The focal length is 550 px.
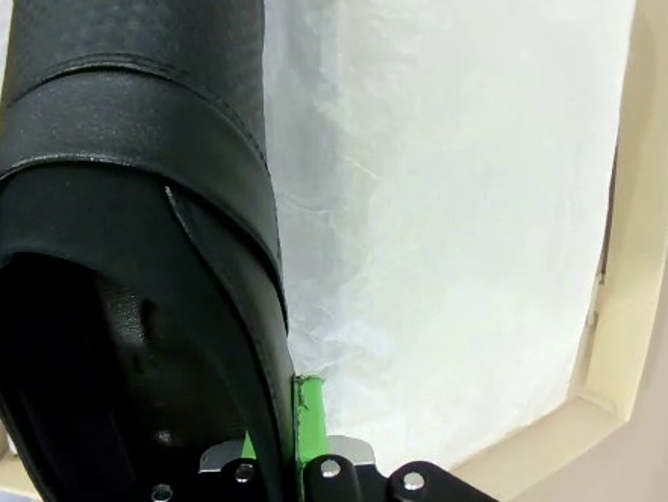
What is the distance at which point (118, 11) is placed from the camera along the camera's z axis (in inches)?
3.67

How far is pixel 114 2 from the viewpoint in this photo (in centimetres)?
9.3

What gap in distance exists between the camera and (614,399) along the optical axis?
0.303 m

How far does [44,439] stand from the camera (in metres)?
0.110
